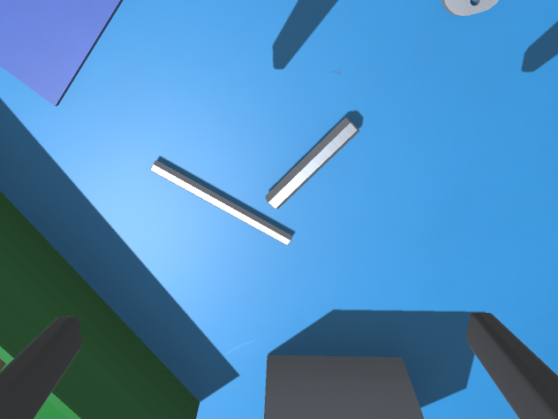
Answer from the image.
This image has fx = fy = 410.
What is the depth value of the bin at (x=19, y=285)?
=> Its depth is about 7.5 in.
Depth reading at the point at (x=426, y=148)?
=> The point at (x=426, y=148) sits about 7.8 in away.
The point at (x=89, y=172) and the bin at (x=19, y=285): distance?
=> ~2.4 in
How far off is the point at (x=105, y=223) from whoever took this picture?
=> I'd say 8.5 in.
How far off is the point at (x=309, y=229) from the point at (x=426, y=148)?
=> My estimate is 2.8 in.
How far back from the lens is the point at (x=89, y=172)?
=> Somewhere near 8.0 in.
